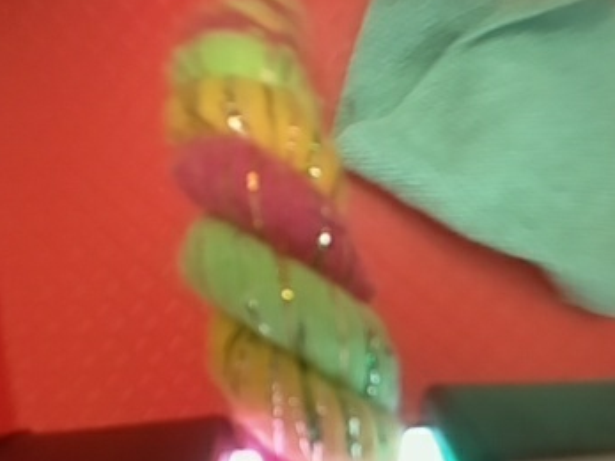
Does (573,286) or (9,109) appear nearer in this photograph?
(573,286)

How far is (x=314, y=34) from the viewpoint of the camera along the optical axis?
0.174m

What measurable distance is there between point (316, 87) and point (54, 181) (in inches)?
3.45

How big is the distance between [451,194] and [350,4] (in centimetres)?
6.6

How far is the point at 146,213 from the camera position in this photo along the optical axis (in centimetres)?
18.3

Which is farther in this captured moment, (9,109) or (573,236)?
(9,109)

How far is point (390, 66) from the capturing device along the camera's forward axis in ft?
0.534

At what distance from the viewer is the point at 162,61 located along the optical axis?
180 millimetres

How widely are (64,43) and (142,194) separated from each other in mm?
53

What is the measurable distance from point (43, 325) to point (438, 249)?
12.8 cm

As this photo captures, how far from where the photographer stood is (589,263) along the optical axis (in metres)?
0.147

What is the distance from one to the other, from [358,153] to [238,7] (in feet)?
0.195

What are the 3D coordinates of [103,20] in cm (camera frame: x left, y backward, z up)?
(6.3, -18.2, 6.5)

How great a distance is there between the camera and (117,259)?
18.5cm

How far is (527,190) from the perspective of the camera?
0.147m

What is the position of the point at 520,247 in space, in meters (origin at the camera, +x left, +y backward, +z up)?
(-0.054, -0.146, -0.004)

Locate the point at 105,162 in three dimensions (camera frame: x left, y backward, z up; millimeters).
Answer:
(63, -184, 21)

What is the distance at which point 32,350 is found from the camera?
0.191 metres

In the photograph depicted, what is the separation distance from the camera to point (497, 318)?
171 millimetres

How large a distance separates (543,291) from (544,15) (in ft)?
0.252
